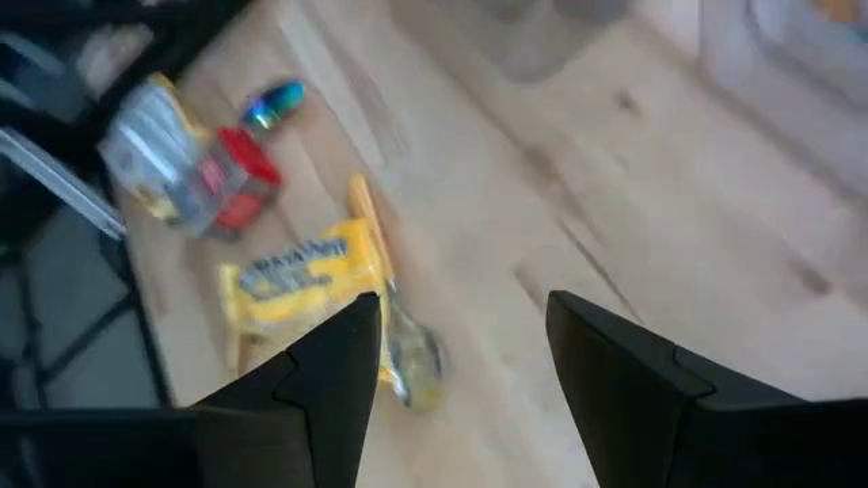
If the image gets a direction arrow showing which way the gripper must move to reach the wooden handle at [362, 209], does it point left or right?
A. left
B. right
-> A.
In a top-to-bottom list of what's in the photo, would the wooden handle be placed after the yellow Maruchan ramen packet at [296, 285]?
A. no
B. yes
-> A.
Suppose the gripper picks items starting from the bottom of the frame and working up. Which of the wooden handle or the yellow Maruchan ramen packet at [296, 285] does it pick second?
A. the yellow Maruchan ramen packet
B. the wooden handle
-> B.
